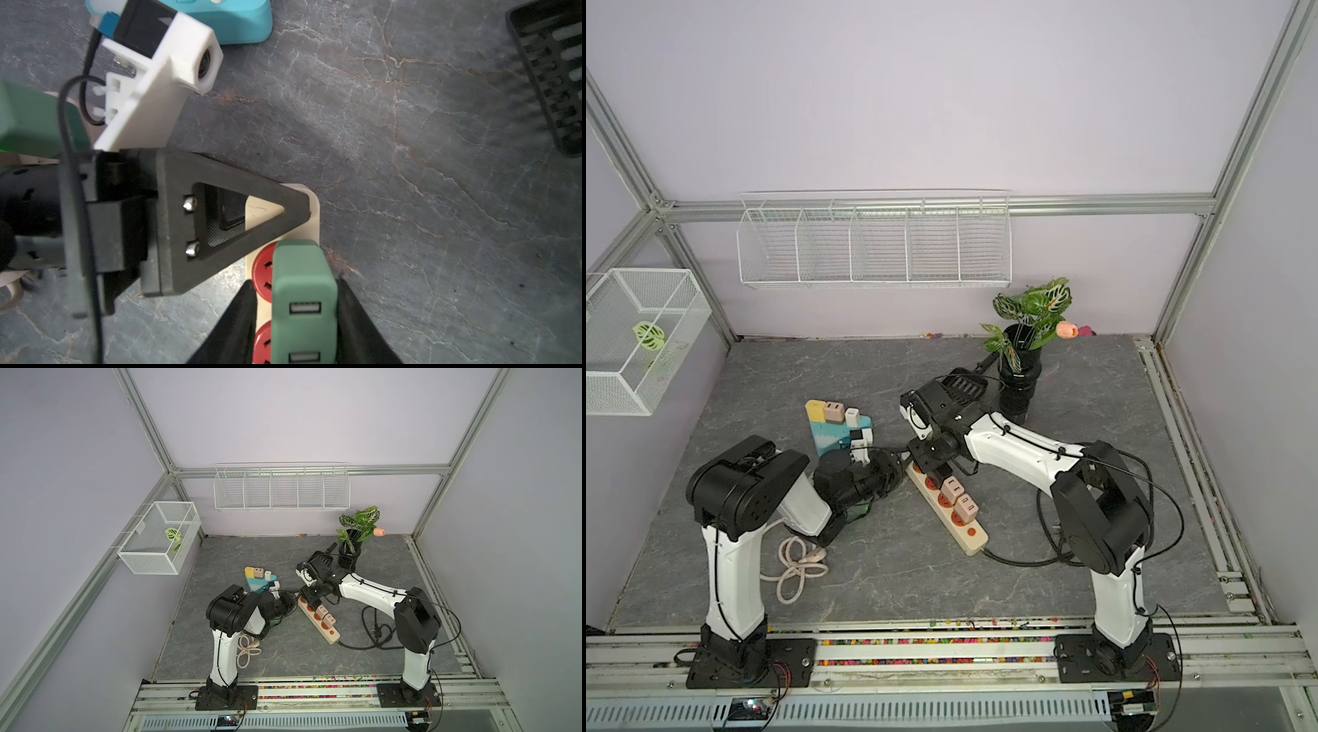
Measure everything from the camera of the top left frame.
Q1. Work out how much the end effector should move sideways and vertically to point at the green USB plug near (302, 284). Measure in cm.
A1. right 0.4 centimetres; up 1.6 centimetres

